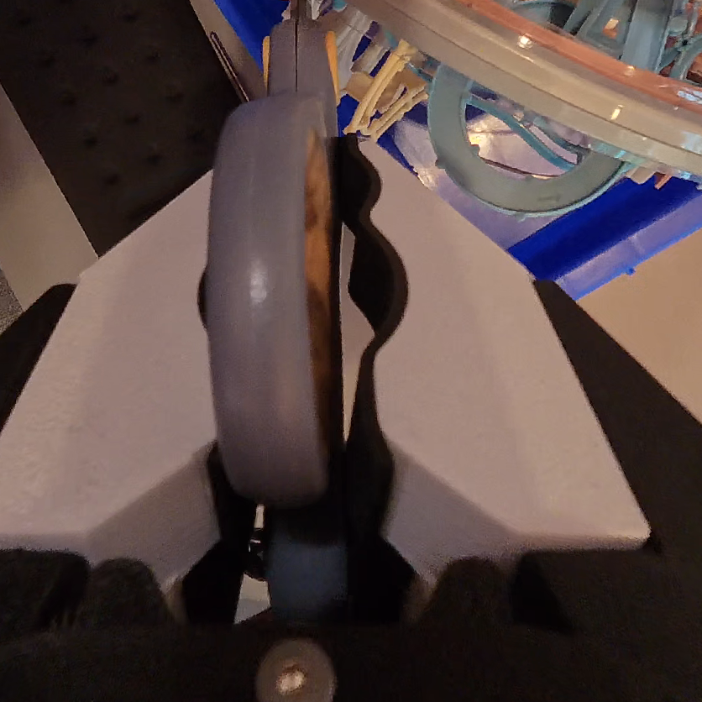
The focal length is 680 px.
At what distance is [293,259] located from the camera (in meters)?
0.07

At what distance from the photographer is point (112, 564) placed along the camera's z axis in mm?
64

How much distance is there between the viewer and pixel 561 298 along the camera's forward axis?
9.4 centimetres

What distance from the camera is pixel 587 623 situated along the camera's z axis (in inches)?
2.54
